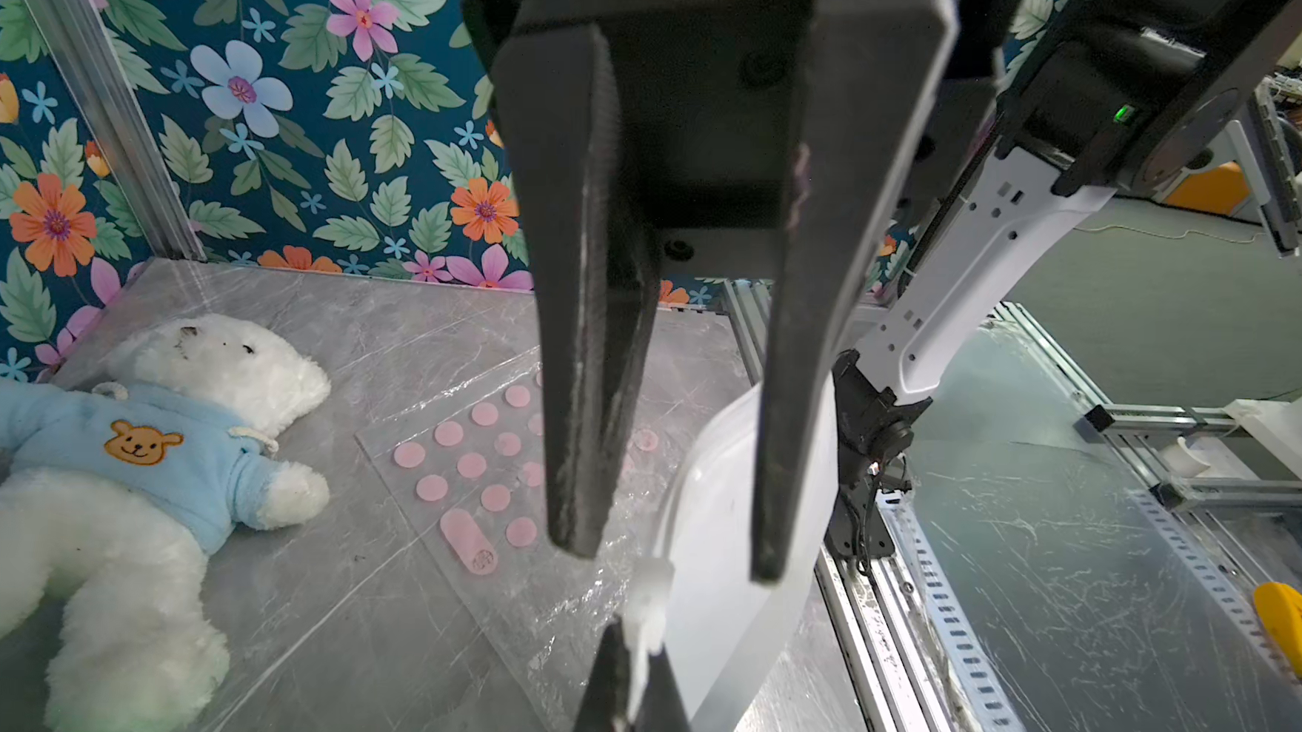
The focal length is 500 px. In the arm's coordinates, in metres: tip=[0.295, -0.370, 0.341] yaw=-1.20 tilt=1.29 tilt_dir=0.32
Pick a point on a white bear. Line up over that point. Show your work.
White bear: at (143, 468)
Spot straight below the gripper: below the image
Offset right in the image: about -0.301 m
Offset up in the image: about 0.163 m
Image right, in the arm's axes = (cos(yaw), sin(yaw)) = (cos(-1.20), sin(-1.20)) = (0.362, -0.932)
Image up, in the arm's axes = (-sin(yaw), cos(yaw)) = (0.932, 0.362)
Move = offset right * image right + offset up * image up = -0.301 * (0.362, -0.932) + 0.163 * (0.932, 0.362) = (0.043, 0.340) m
New position = tip + move = (0.295, -0.370) + (0.043, 0.340) = (0.338, -0.030) m
Distance to move = sqrt(0.043^2 + 0.340^2) = 0.343 m
Already lined up (within 0.02 m)? 0.343 >= 0.02, so no
